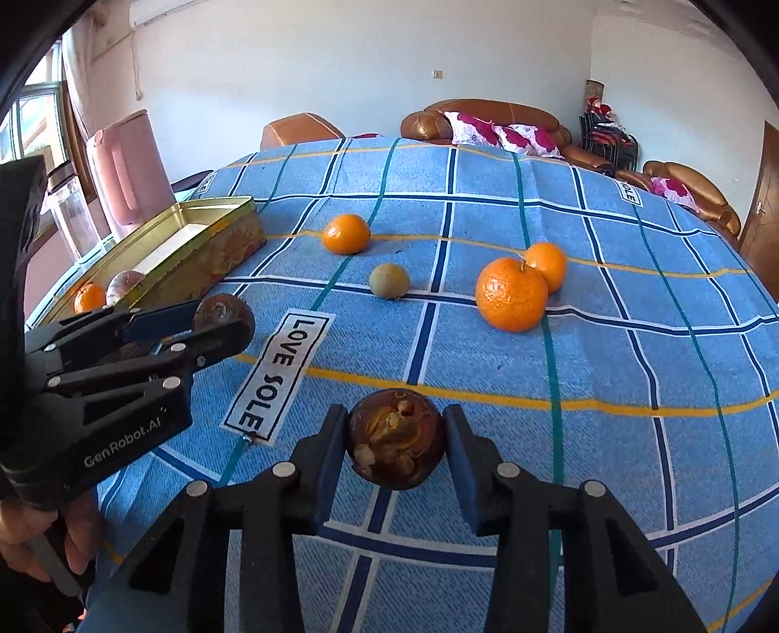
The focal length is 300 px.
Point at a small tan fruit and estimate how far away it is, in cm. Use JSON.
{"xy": [388, 282], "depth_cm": 19.5}
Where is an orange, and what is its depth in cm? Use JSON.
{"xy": [512, 293], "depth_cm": 16.0}
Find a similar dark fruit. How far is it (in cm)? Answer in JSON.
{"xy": [396, 447], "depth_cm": 9.8}
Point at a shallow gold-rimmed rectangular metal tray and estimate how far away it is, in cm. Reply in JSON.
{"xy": [185, 251], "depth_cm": 19.5}
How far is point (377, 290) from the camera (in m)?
0.20
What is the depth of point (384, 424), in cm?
10.2
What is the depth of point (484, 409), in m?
0.14
